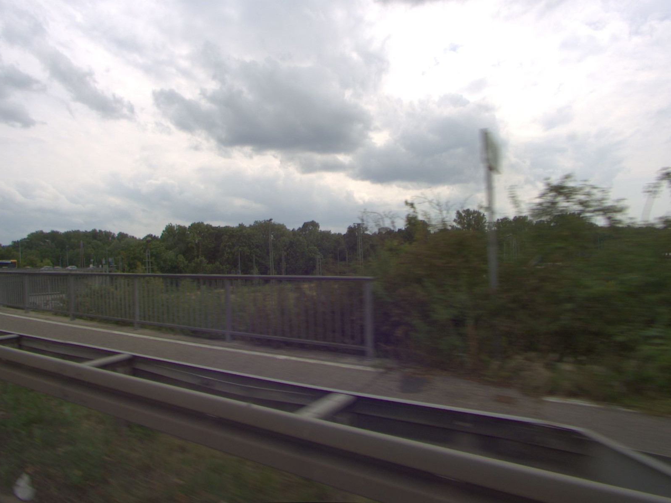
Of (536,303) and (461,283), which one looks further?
(461,283)

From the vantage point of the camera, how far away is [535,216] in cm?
496

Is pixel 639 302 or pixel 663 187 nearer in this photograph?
pixel 639 302

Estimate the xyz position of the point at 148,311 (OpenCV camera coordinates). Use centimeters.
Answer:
(-376, 116, 802)

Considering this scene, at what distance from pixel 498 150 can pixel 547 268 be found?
1525 millimetres

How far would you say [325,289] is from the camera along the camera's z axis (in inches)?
246

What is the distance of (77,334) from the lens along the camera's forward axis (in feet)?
23.7

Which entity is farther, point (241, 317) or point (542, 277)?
point (241, 317)

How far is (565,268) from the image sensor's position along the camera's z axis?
4.67 metres

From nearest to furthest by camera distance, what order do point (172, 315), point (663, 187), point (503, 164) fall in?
point (503, 164) < point (663, 187) < point (172, 315)

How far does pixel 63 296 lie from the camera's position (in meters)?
8.77

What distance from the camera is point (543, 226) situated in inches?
210

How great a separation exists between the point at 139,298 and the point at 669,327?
7.64 m

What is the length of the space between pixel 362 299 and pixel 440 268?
1.18 metres

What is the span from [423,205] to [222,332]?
6303 mm

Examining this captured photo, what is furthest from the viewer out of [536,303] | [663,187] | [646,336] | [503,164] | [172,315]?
[172,315]

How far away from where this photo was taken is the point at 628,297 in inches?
173

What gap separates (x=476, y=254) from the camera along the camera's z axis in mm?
5342

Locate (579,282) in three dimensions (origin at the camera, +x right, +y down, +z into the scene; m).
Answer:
(2.66, 0.33, 4.67)

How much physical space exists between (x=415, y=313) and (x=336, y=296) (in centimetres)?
121

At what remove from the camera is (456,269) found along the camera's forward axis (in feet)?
16.9

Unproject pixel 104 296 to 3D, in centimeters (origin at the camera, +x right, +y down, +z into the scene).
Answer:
(-459, 87, 789)

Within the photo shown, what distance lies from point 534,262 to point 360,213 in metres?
6.46
